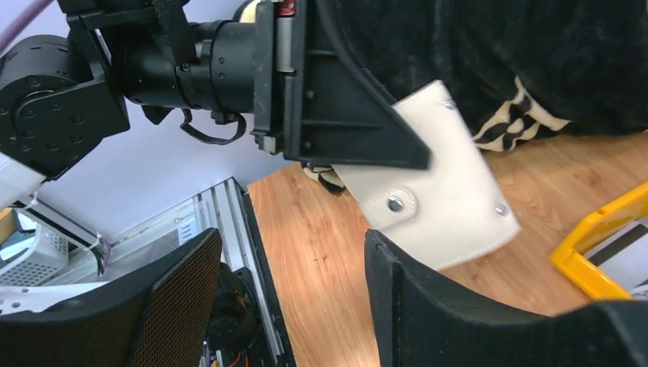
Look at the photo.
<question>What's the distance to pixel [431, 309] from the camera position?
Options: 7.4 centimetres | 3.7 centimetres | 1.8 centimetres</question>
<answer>7.4 centimetres</answer>
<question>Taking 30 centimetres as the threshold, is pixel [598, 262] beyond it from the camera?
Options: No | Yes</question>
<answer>Yes</answer>
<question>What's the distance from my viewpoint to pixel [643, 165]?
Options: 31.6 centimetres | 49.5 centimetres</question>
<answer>49.5 centimetres</answer>
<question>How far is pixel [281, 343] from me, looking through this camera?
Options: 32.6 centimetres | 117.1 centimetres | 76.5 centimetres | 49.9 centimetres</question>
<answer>49.9 centimetres</answer>
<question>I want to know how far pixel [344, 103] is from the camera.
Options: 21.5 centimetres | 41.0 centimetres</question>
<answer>21.5 centimetres</answer>
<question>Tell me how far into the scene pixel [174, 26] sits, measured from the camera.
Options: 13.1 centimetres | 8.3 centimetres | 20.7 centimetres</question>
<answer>20.7 centimetres</answer>
